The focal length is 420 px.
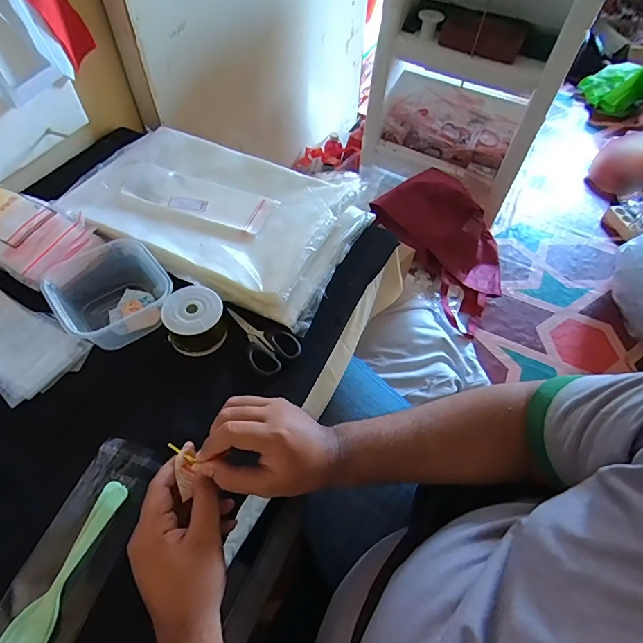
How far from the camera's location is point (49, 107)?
61.3cm

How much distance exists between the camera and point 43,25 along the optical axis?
0.565 metres

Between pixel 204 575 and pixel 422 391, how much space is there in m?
0.790

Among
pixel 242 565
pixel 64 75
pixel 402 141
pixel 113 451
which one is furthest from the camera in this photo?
pixel 402 141

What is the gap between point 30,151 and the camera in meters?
0.617

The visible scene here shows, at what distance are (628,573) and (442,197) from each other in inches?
43.61

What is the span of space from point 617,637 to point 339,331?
393 mm

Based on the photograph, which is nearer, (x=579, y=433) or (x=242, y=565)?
(x=579, y=433)

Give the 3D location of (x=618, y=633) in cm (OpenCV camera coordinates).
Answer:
(14.2, 14.9, 20.1)

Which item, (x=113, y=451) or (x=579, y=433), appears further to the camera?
(x=113, y=451)

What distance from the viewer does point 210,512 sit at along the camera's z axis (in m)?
0.350

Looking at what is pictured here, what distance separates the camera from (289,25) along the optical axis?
125.9cm

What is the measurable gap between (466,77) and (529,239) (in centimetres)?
60.5

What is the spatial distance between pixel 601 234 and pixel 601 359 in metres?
0.619

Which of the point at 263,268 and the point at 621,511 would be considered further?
the point at 263,268

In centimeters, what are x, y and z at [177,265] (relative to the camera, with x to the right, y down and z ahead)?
(-18.2, -7.1, 53.4)

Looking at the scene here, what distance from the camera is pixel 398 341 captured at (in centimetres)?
106.2

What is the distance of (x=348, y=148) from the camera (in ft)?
4.950

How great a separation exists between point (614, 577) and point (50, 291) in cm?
53.6

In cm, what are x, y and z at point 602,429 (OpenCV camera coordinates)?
(20.5, 7.9, 30.7)

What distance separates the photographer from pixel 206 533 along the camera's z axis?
338 mm

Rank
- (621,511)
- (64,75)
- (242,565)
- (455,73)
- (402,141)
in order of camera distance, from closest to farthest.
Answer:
(621,511) → (64,75) → (242,565) → (455,73) → (402,141)

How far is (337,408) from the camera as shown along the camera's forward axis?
0.554 metres
